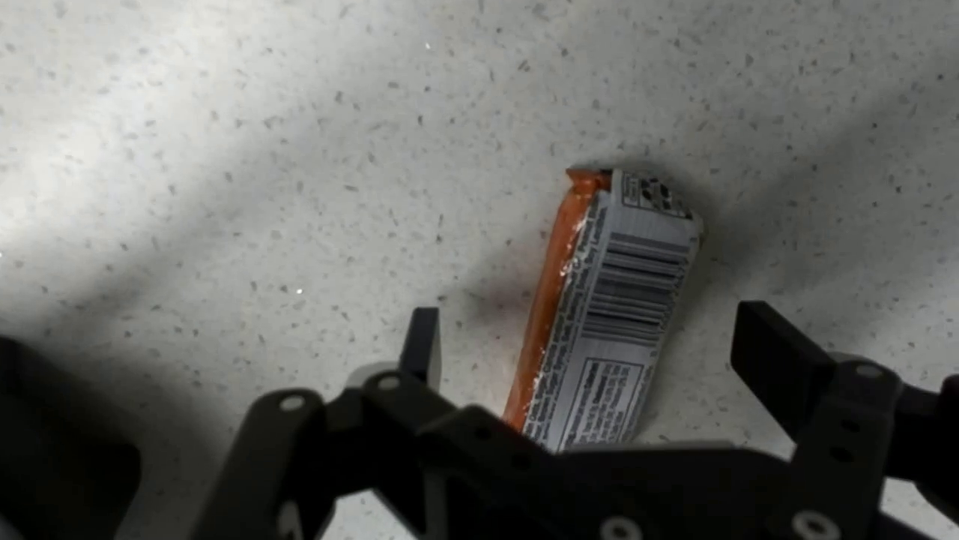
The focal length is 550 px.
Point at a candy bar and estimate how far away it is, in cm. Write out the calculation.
Location: (618, 299)
Edges: (535, 294), (667, 328)
Size in pixels = √((667 - 535)² + (328 - 294)²) = 136 px
True size ≈ 4.0 cm
Depth = focal length × true size / size in pixels = 550 × 4.0 / 136 = 16.2 cm
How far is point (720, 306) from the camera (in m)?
0.190
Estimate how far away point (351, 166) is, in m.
0.163
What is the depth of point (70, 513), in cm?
13.5
